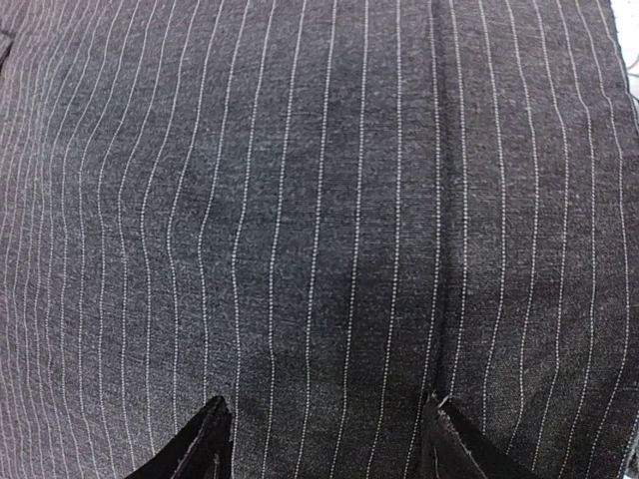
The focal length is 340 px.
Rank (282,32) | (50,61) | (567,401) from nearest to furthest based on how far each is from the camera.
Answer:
(567,401) < (282,32) < (50,61)

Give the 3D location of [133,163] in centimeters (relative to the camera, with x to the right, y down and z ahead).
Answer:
(-7.0, -2.8, 11.2)

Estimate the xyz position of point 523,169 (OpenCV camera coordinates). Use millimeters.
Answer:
(62, -21, 90)

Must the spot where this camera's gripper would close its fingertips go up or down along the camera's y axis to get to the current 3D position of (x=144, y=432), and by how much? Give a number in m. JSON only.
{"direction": "down", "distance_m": 0.024}

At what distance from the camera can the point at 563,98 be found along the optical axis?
0.088m

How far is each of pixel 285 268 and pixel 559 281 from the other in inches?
3.34

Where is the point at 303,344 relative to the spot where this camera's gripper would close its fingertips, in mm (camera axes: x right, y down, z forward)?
(-7, -21, 4)

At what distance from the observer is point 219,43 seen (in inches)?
4.30

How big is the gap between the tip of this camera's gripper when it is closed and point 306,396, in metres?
0.008

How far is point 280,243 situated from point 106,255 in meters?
0.071

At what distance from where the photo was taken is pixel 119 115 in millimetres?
115

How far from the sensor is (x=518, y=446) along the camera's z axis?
3.30 inches

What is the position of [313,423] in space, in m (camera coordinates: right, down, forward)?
(-0.003, 0.058, 0.095)

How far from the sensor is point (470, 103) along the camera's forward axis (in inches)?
3.68

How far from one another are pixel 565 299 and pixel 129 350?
5.92 inches

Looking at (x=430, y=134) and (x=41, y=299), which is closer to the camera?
(x=430, y=134)

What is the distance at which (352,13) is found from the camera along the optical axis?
0.101 metres

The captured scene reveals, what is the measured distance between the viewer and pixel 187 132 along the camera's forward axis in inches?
4.27

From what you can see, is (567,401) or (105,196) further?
(105,196)

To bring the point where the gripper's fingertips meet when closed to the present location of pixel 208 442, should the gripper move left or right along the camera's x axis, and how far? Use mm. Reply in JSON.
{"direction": "left", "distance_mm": 30}

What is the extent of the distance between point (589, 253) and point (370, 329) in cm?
7.5

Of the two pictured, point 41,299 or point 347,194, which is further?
point 41,299

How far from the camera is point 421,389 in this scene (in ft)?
0.297

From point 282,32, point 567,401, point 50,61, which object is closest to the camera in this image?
point 567,401

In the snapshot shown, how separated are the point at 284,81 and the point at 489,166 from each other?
0.231ft

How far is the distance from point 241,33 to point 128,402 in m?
0.147

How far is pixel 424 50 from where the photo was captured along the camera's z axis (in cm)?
9.7
